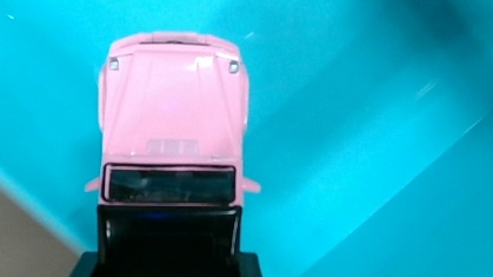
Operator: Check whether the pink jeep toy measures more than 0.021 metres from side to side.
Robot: Yes
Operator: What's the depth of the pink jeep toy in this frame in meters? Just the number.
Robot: 0.151
